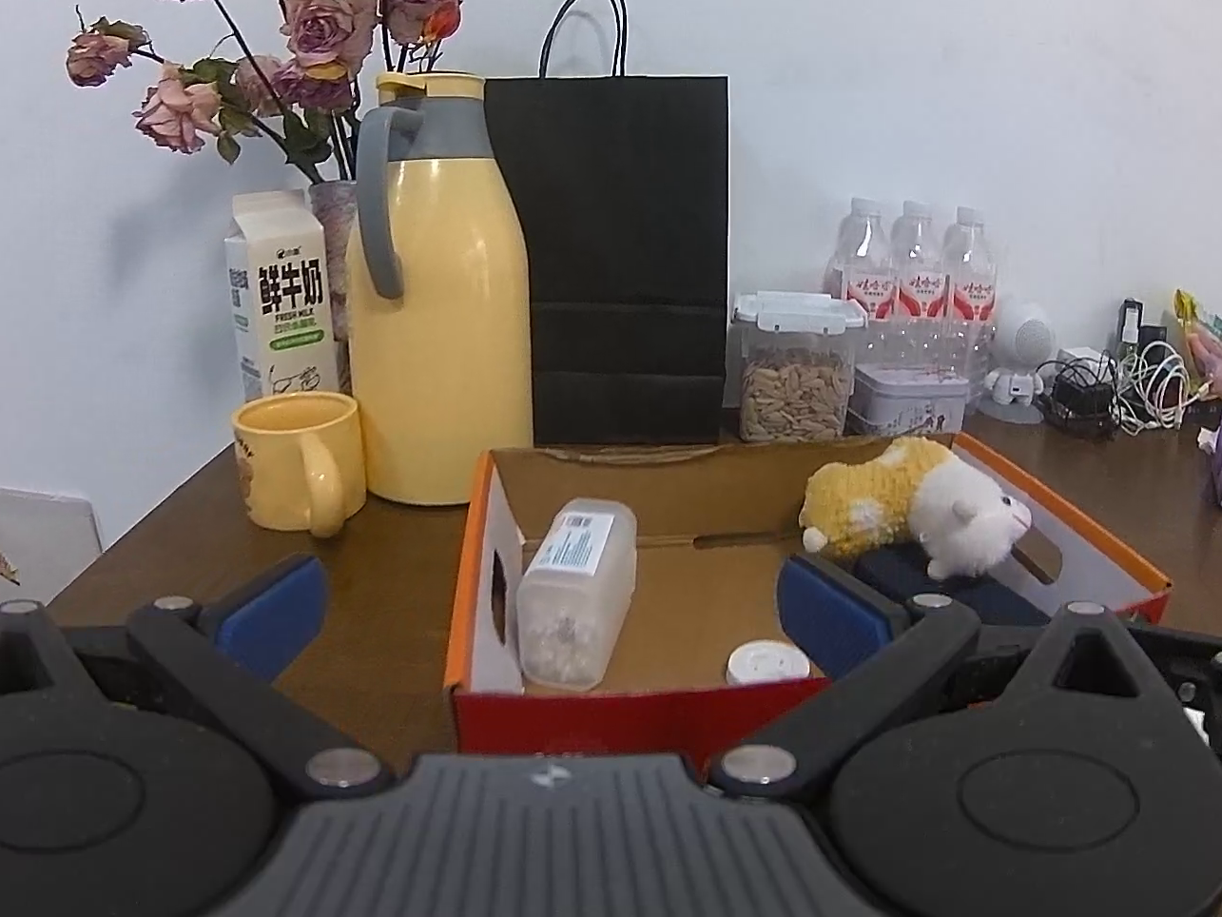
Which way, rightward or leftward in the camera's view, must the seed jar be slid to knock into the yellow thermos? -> leftward
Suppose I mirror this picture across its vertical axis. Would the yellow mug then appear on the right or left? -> right
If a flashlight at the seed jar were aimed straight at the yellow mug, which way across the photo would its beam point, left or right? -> left
